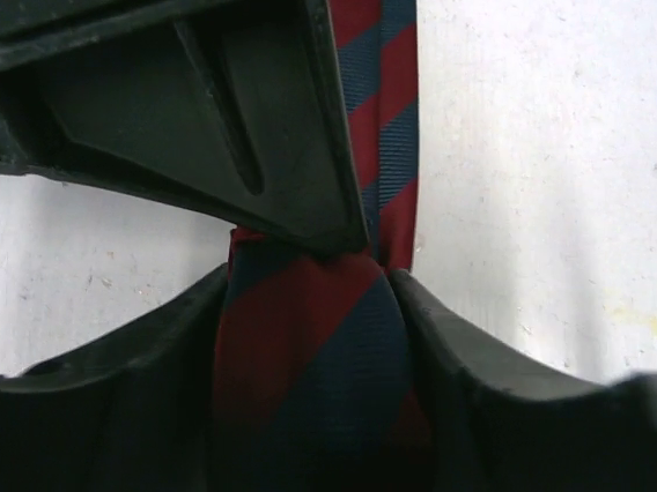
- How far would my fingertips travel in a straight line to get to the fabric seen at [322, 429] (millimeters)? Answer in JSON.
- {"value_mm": 57}
